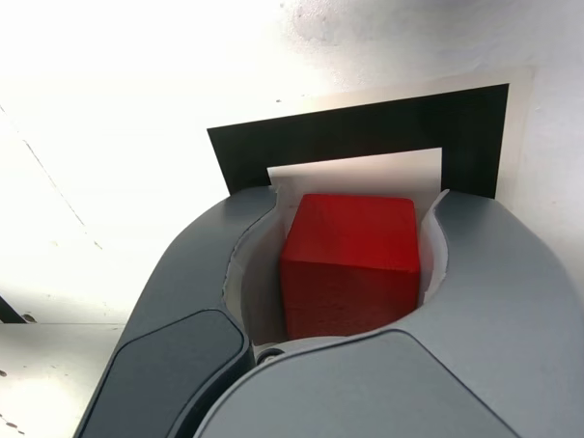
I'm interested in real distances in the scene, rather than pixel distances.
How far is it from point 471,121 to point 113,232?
15.5 centimetres

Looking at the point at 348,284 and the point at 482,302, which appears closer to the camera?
the point at 482,302

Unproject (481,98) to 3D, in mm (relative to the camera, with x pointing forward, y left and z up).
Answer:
(115, -57, 37)

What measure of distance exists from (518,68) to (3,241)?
23.7 centimetres

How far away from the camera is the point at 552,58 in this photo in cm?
10.6

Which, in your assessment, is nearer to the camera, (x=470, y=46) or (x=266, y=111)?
(x=470, y=46)

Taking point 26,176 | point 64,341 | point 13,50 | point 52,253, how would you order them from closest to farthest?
point 13,50, point 26,176, point 52,253, point 64,341

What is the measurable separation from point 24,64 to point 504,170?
17.0cm

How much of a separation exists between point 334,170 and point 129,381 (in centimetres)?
9.7

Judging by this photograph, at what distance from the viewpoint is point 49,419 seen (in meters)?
0.337

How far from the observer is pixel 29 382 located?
0.295 meters

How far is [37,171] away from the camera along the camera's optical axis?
0.522 ft

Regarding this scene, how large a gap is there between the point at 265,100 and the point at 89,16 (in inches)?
2.40

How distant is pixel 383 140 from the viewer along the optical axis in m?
0.128

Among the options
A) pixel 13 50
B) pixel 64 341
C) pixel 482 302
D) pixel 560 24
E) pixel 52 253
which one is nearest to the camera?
pixel 482 302

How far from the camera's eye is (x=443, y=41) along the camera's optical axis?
0.352 feet

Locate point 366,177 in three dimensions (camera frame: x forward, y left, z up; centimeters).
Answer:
(13.7, -2.7, 1.5)

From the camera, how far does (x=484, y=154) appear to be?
12.6 cm

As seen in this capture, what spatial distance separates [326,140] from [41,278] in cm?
18.0

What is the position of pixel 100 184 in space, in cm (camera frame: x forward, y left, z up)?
(15.8, 8.1, 1.5)

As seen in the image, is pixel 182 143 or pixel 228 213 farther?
pixel 182 143

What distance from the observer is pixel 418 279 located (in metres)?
0.109

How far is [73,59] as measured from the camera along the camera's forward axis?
126 millimetres
